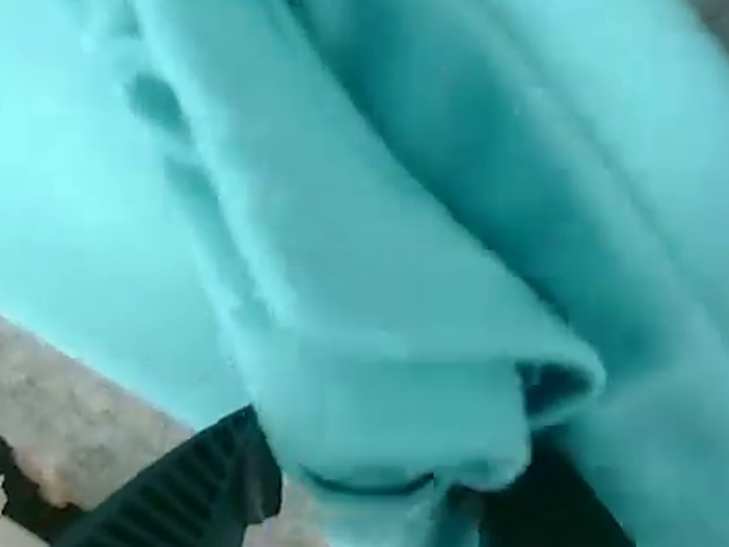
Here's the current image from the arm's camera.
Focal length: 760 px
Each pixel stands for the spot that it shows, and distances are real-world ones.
measured distance point (24, 183) to point (46, 515)	138 mm
sensor-to-point (61, 297) distance	141 mm
point (73, 92) depth	111 mm
range point (577, 189) to point (26, 390)	148 mm
point (24, 183) camera distance	126 mm
deeper object, point (577, 189) vs point (26, 390)	point (26, 390)
farther of point (46, 515) and point (235, 498)	point (46, 515)
